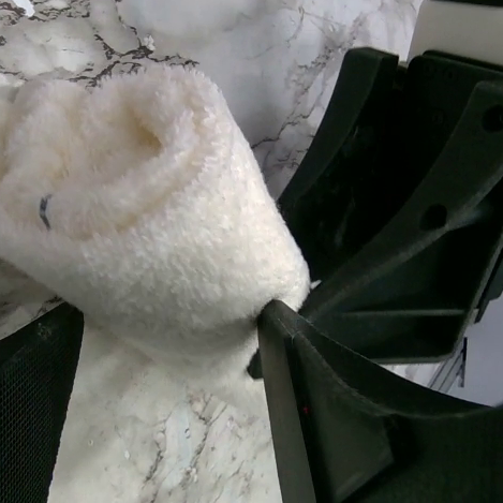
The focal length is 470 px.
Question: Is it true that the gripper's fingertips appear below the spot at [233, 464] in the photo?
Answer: No.

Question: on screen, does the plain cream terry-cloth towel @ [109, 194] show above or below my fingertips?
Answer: Above.

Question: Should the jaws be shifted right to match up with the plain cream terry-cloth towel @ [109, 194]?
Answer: No.

